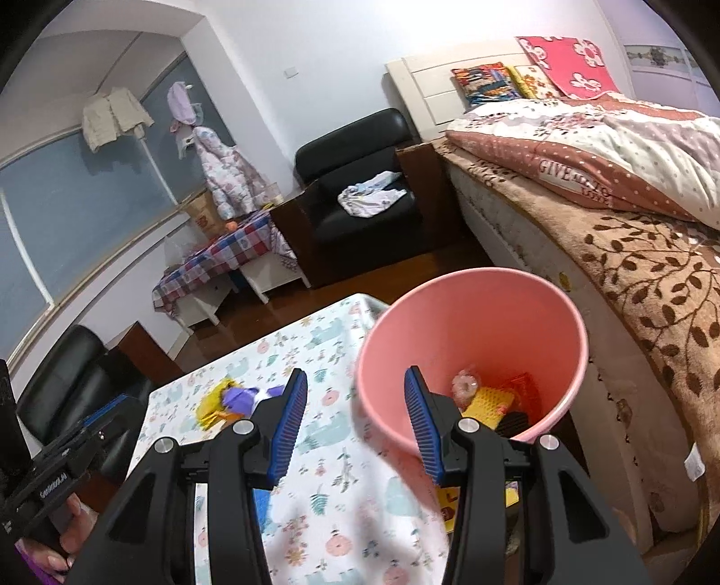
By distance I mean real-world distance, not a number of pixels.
The estimated distance from the spot at pixel x=323, y=181 to the spot at pixel x=172, y=231 is 5.1 ft.
The camera sees the spot at pixel x=313, y=84 at a depth of 4.9 ft.
The spot at pixel x=339, y=303 has a depth from the camera of 1.4 ft.
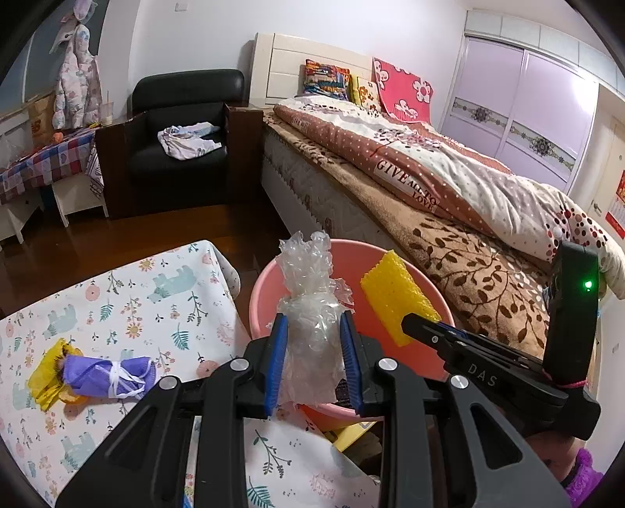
The estimated distance from the spot at pixel x=494, y=376 to the spot at pixel x=303, y=104 is 4.4 ft.
The camera sees the spot at pixel x=254, y=71 at a depth of 4.2 ft.
The spot at pixel x=209, y=88 has a depth from the camera of 4.0 ft.
